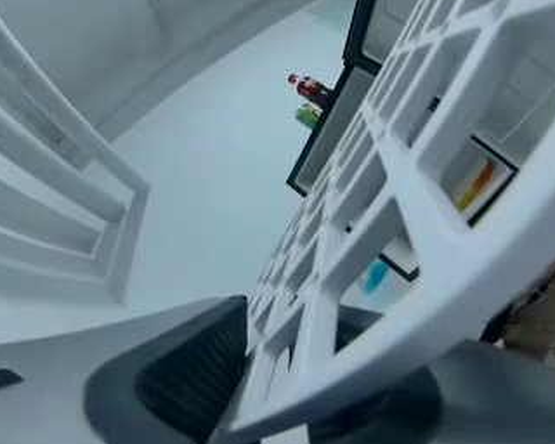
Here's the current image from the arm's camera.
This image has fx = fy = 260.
- Of pixel (222, 264) and pixel (346, 56), is the latter farther from the camera?
- No
- Depth check: which is nearer the camera, pixel (143, 238) or pixel (460, 182)?
- Pixel (460, 182)
- hey which is further back, pixel (117, 295) or pixel (313, 136)
- Pixel (117, 295)
- Tell me the distance from the camera to pixel (134, 271). In m, please. A rough figure will do.
- 1.3 metres
- If you stretched a string from pixel (222, 264) straight to pixel (117, 295), how long would it be? In m, please. A rough figure will do.
- 0.6 metres
